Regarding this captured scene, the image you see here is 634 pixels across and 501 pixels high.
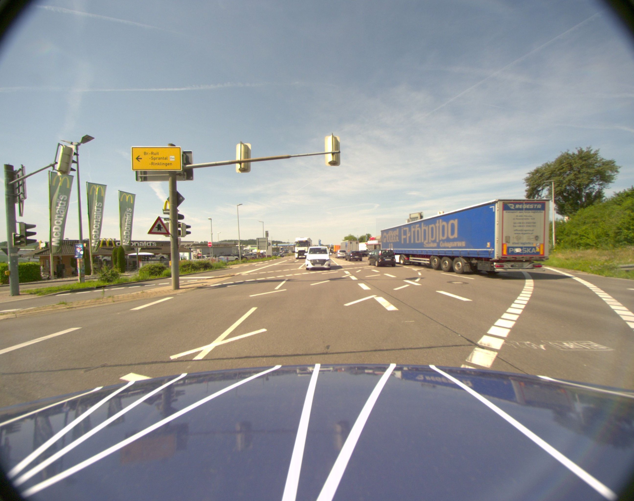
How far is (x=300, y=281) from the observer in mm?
12127

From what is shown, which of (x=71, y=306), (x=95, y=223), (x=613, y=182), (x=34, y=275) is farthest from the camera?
(x=613, y=182)

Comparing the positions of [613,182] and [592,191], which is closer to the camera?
[613,182]

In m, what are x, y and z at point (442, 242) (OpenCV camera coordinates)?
(8.53, -0.71, 15.31)

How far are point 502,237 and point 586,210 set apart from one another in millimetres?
32420

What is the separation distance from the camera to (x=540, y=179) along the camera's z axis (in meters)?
38.3

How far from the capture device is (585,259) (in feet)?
56.5

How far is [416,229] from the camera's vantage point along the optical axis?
1912cm

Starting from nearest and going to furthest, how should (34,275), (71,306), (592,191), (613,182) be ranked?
1. (71,306)
2. (34,275)
3. (613,182)
4. (592,191)

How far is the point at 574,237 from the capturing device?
2318 cm

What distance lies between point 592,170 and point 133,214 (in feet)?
203

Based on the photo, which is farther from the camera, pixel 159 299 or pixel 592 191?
pixel 592 191

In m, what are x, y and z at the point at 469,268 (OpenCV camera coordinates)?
(8.69, 0.89, 12.77)

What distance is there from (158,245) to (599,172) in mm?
66189

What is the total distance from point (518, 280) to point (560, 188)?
37.7 metres

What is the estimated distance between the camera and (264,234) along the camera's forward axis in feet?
162

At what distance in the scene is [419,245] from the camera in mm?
18488

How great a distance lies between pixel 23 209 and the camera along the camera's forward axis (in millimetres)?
10662

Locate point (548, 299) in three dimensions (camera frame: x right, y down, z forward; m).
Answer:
(7.58, 1.52, 7.32)

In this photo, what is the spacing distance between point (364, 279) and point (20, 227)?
56.1 feet

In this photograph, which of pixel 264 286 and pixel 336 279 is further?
pixel 336 279

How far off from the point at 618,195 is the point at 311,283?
35.1 metres

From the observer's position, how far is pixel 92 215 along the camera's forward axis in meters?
21.6
